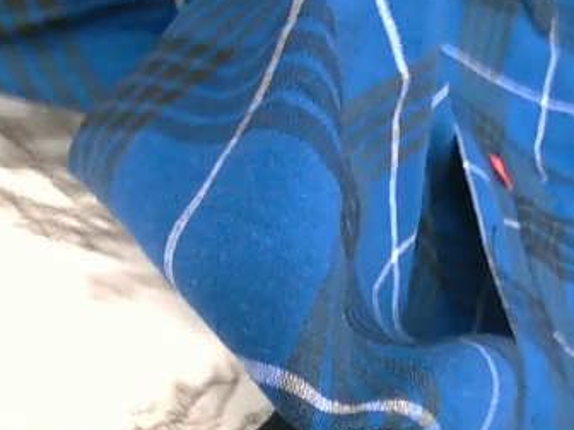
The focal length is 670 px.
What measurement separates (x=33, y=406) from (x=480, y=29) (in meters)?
0.318

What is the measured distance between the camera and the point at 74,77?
0.296 metres

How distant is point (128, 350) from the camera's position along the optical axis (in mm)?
322

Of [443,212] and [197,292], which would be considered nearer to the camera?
[197,292]

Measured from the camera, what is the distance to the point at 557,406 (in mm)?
309

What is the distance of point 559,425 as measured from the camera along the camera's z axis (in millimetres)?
310

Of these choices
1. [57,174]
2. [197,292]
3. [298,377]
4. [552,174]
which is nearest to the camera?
[298,377]

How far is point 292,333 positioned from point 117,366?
0.232 m

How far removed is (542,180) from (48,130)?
0.274 m

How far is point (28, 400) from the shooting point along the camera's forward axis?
0.996ft

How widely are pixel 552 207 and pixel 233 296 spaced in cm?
32.0

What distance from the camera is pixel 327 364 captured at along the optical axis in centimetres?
10.7

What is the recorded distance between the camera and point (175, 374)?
326 millimetres

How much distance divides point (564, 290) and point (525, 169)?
0.077 metres

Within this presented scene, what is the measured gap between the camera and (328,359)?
10.8 centimetres

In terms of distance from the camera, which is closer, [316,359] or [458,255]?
[316,359]

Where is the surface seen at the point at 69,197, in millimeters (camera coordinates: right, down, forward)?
(-101, -7, 327)

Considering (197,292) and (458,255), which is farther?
(458,255)

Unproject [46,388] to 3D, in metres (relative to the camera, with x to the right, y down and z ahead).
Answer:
(-0.108, 0.079, 0.307)

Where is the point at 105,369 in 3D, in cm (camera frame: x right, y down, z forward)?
(-8.5, 7.3, 31.7)

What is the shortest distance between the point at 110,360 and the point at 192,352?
0.039 metres

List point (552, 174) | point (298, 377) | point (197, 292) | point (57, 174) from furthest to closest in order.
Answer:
point (552, 174) → point (57, 174) → point (197, 292) → point (298, 377)

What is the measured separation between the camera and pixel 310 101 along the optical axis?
0.147 m
